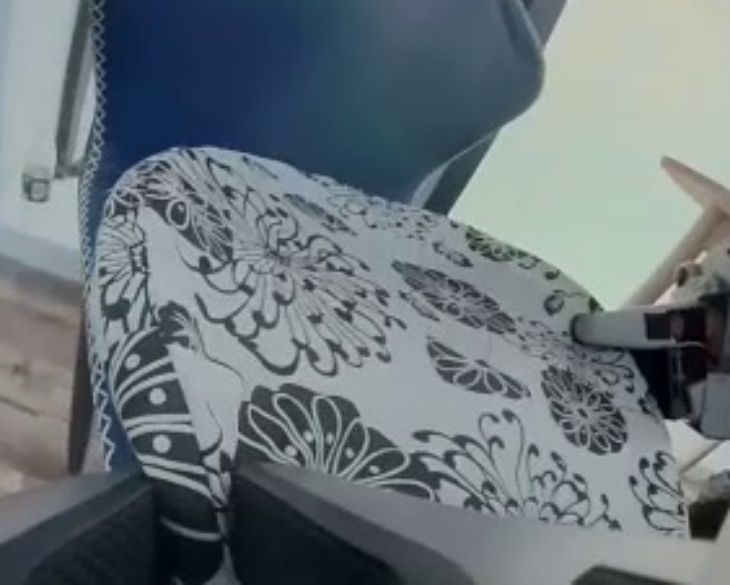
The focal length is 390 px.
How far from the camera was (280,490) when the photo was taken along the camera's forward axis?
0.08m

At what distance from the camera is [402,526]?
2.95 inches

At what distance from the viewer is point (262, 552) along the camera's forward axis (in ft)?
0.28

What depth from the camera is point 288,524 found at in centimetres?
7.8

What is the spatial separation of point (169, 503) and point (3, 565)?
0.141 feet

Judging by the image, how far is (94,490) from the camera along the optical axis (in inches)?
2.71

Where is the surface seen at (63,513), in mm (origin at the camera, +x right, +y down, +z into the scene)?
(-55, 47, 56)

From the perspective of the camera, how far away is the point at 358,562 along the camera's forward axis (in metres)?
0.07

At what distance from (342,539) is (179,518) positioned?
0.134ft

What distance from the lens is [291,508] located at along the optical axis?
78 mm

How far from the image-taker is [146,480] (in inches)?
3.08

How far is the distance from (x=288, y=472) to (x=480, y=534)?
0.05 metres

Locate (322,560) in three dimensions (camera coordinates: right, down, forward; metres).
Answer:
(-0.005, 0.054, 0.072)

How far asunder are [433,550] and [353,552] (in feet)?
0.05
